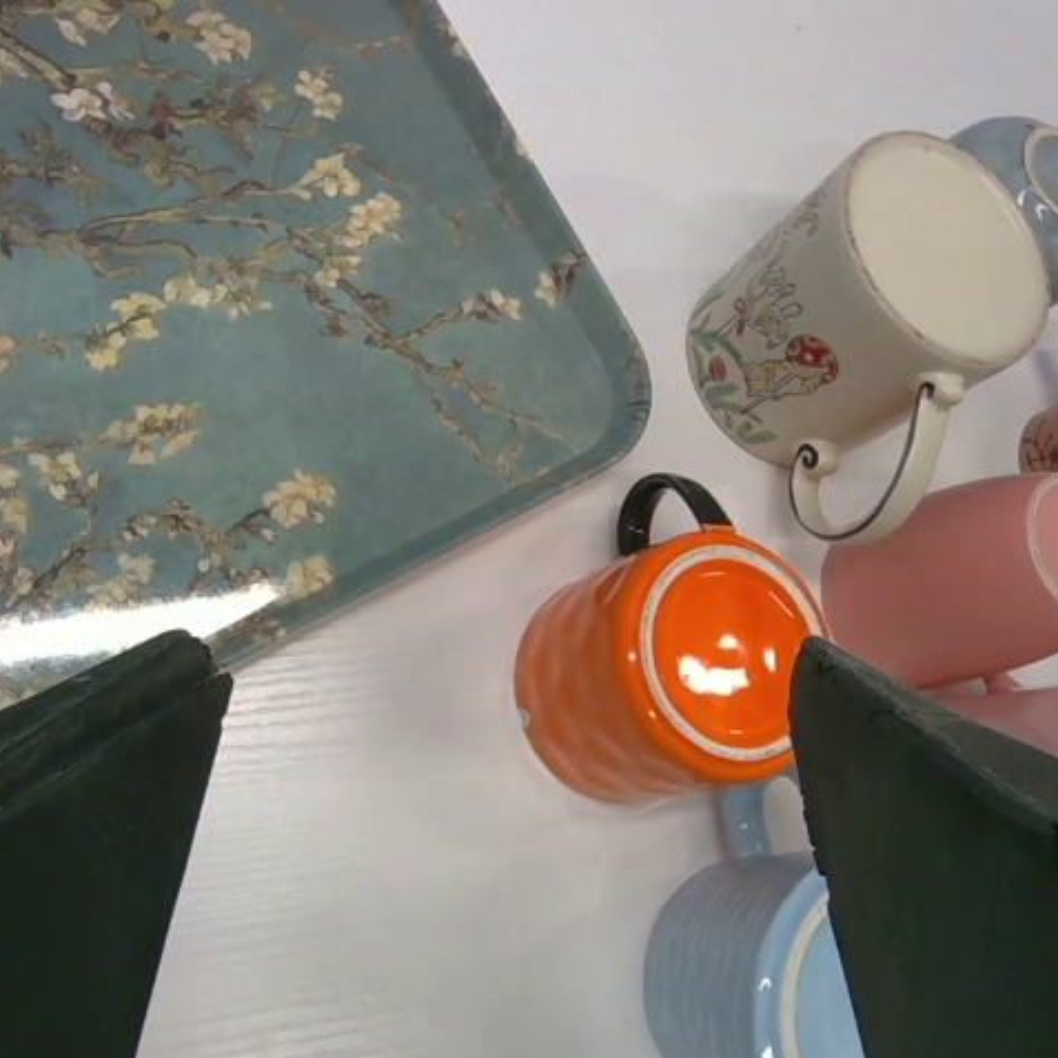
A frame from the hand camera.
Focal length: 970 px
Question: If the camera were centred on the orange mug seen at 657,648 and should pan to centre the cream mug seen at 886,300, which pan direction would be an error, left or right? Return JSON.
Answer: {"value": "left"}

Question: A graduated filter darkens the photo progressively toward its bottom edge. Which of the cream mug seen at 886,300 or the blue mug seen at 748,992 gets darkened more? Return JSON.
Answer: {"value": "the blue mug"}

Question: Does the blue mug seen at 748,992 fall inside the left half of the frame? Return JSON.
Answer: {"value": "no"}

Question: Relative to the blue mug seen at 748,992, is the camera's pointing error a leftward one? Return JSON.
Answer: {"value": "yes"}

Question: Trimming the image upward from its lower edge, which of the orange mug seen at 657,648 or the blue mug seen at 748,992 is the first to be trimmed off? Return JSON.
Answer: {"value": "the blue mug"}

